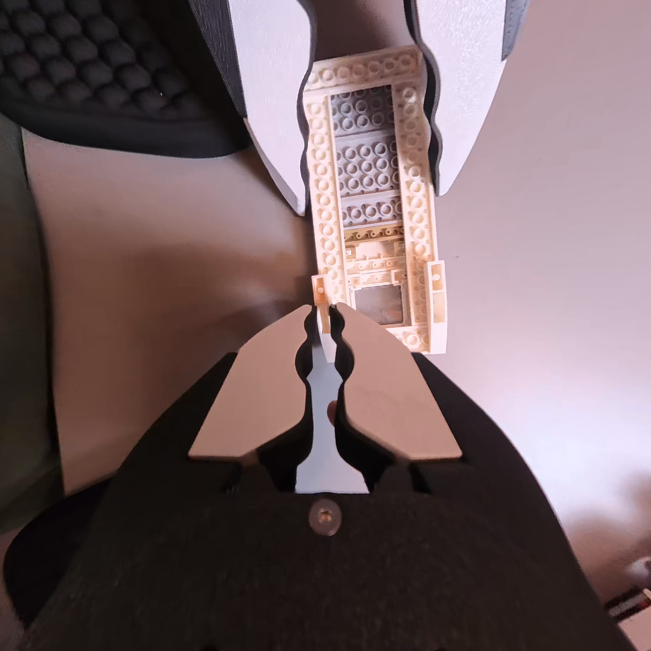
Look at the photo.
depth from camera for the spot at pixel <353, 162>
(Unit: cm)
Somewhere near 15.0 cm.

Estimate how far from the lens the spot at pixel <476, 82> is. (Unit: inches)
The spot at pixel <476, 82> sits about 4.1 in away.

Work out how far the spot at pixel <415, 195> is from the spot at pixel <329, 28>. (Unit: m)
Best guess: 0.112 m.

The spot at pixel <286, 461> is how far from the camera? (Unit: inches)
2.8 in.

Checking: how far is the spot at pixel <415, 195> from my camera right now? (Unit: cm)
It's 14.5 cm away.

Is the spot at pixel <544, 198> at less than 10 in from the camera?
Yes.

